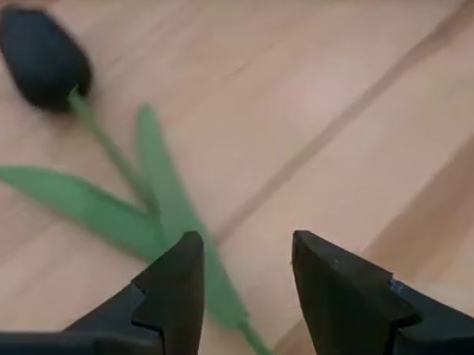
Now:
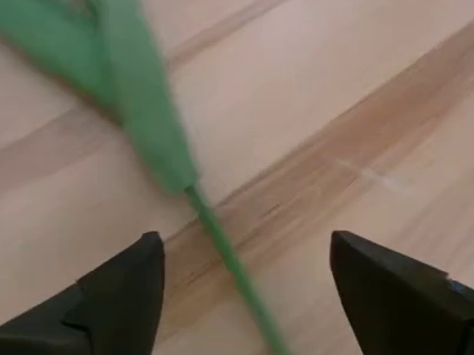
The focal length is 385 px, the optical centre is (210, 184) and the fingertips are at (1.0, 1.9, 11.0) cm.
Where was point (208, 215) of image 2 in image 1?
out of view
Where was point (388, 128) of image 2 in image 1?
[426, 238]
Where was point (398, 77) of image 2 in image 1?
[422, 192]
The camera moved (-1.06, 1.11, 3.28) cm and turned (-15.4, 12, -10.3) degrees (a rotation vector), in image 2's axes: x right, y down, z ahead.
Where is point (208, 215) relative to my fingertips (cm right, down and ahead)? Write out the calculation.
In image 1: out of view, so can't triangulate
Depth by eye ≈ 12.4 cm
Right of the camera = (x − centre x) × depth / focal length = (208 − 210) × 12.4 / 385 = -0.1 cm
Down from the camera = (y − centre y) × depth / focal length = (215 − 184) × 12.4 / 385 = 1.0 cm
Offset = (right, down, depth) − fingertips = (-0.1, 1.0, 12.4) − (1.0, 1.9, 11.0) = (-1.1, -0.9, 1.4) cm
Between the fingers? no
